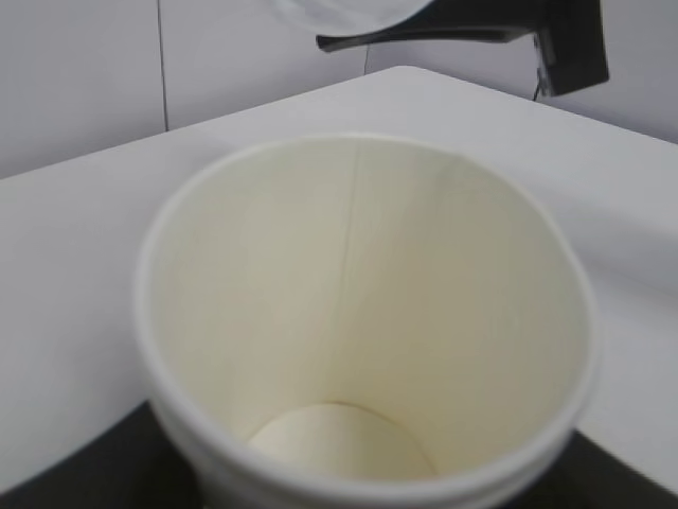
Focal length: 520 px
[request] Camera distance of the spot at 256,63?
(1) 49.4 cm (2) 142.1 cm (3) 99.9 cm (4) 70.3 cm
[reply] 1
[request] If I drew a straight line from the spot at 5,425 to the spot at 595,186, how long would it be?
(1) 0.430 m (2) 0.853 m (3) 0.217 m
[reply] 1
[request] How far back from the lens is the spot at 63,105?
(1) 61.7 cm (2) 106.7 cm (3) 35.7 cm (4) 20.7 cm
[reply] 3
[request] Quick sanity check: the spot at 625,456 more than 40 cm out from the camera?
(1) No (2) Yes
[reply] 1
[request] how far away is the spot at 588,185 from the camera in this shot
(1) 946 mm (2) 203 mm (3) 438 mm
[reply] 3
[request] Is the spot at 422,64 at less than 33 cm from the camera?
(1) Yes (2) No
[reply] 2
